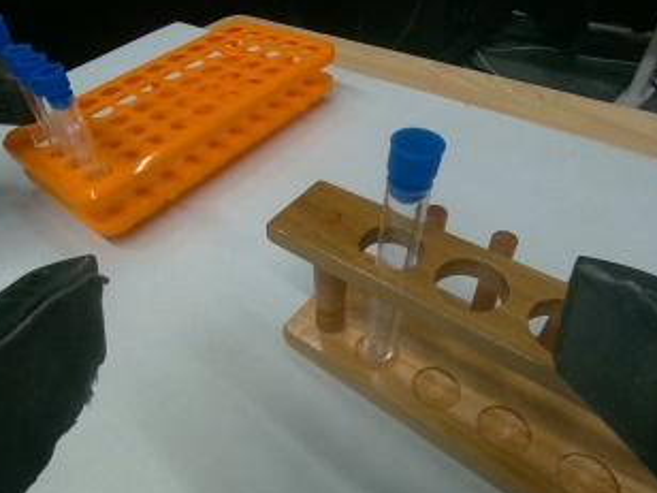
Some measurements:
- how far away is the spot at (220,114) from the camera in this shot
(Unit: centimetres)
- roughly 31.6 centimetres
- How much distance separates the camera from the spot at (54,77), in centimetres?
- roughly 22.0 centimetres
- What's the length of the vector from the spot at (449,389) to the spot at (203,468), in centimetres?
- roughly 11.2 centimetres
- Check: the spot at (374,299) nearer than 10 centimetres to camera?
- nope
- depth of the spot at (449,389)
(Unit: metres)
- roughly 0.204 metres
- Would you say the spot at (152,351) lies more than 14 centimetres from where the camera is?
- yep
